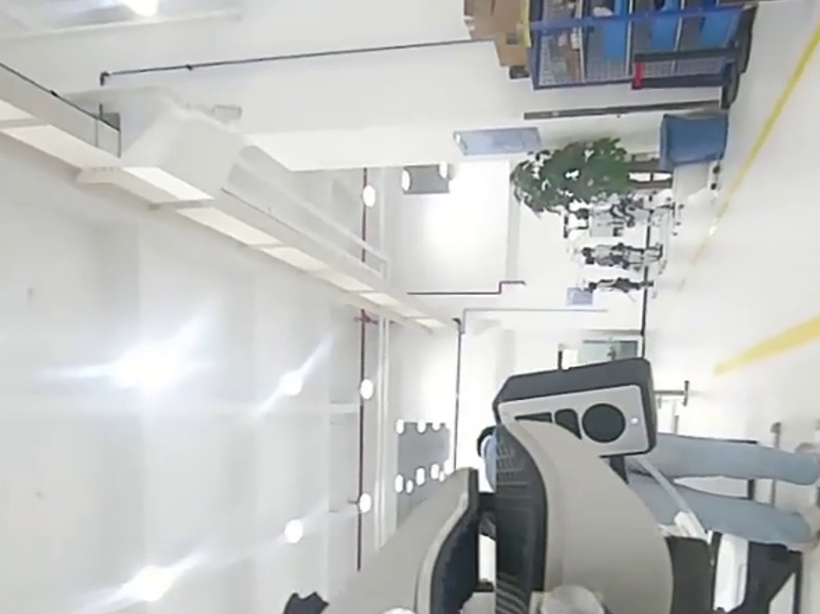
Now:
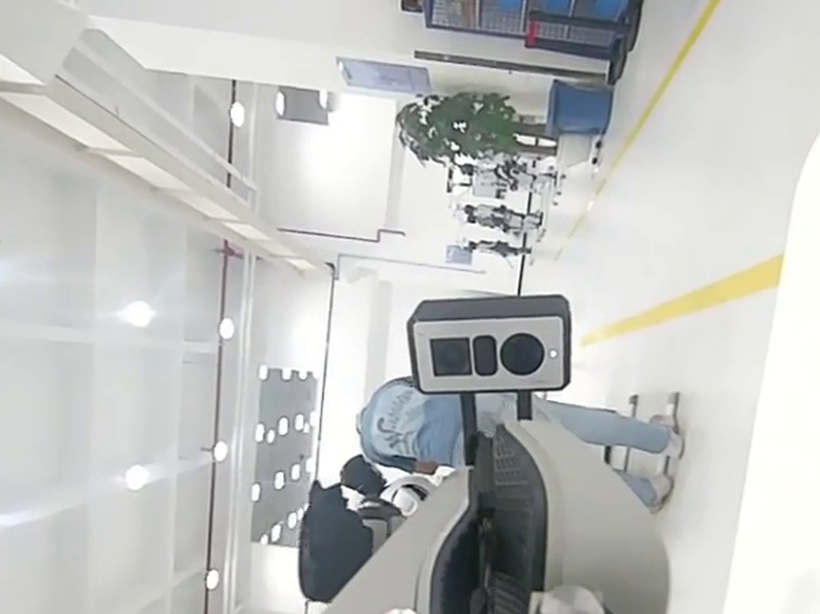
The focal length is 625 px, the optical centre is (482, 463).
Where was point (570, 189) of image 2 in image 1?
[689, 218]
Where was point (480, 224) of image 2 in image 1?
[598, 264]
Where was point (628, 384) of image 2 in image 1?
[768, 411]
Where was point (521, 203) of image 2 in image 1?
[640, 238]
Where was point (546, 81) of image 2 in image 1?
[656, 117]
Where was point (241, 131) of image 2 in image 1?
[372, 210]
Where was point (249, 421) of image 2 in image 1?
[389, 473]
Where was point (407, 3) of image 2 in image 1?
[515, 71]
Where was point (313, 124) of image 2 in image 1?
[435, 194]
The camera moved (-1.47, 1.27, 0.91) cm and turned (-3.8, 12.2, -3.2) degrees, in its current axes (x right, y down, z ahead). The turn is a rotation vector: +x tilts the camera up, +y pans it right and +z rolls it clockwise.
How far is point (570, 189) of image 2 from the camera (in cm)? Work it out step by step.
Match in image 1: (689, 218)
Lens distortion: small
With the camera's turn undone = (689, 218) rotated by (3.8, -12.2, 3.2) degrees = (567, 190)
Parallax in x = 567 - 570 = -3 px, too small to triangulate
Estimated depth: about 584.7 cm
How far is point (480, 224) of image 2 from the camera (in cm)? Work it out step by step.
Match in image 1: (598, 264)
Lens distortion: small
With the camera's turn undone = (598, 264) rotated by (3.8, -12.2, 3.2) degrees = (477, 225)
Parallax in x = 477 - 480 = -3 px, too small to triangulate
Estimated depth: about 718.5 cm
